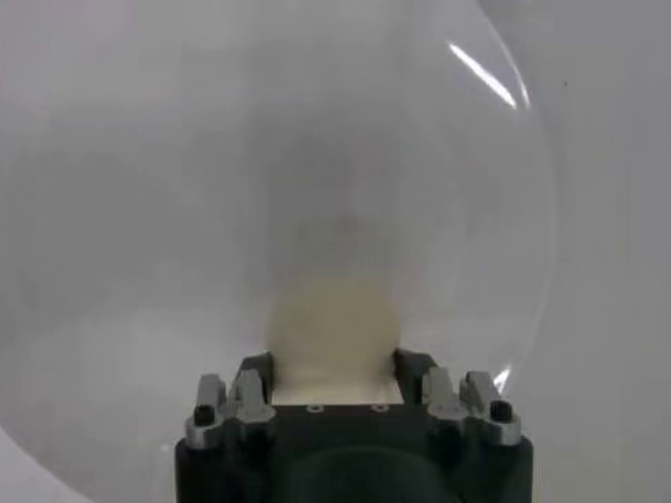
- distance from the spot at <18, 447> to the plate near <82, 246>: 106 millimeters.
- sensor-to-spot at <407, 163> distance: 261 millimeters.
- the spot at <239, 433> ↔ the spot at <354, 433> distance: 38 millimeters.
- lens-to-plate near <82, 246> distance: 213 millimeters.
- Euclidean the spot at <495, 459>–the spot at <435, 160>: 171 millimeters.
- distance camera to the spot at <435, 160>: 264 millimeters.
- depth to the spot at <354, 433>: 147 millimeters.
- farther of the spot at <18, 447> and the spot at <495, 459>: The spot at <18, 447>.
